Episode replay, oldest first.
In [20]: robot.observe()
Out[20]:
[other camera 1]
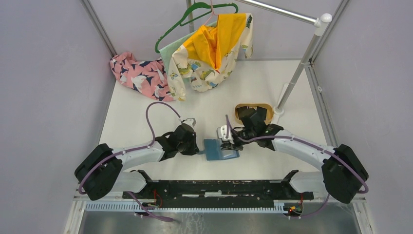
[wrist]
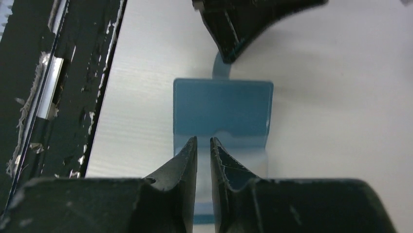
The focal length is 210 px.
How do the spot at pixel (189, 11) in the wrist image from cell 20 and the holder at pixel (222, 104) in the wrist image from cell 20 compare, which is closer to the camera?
The holder at pixel (222, 104) in the wrist image from cell 20.
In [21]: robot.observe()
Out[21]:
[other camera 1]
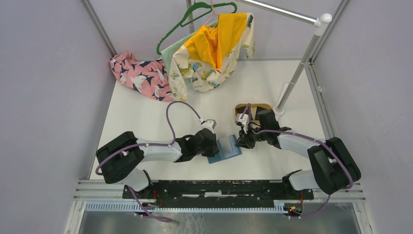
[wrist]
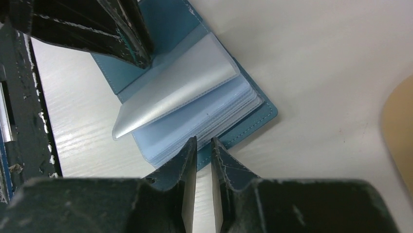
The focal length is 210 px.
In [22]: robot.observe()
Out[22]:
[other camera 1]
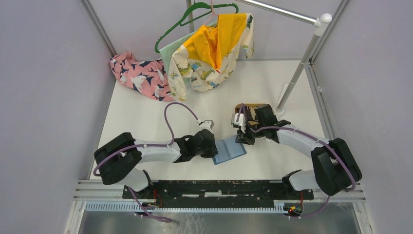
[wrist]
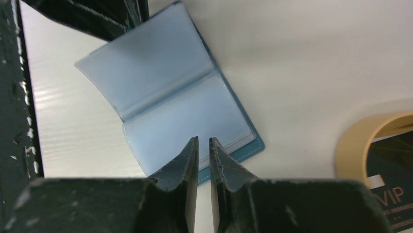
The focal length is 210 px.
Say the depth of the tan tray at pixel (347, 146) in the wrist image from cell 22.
0.16 m.
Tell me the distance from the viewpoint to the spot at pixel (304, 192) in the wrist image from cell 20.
0.03 m.
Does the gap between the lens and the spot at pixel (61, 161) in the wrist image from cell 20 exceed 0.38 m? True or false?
False.
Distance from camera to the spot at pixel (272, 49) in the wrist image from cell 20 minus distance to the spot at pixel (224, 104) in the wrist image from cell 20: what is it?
0.04 m.
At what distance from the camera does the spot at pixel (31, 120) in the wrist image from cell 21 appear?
0.22 m.
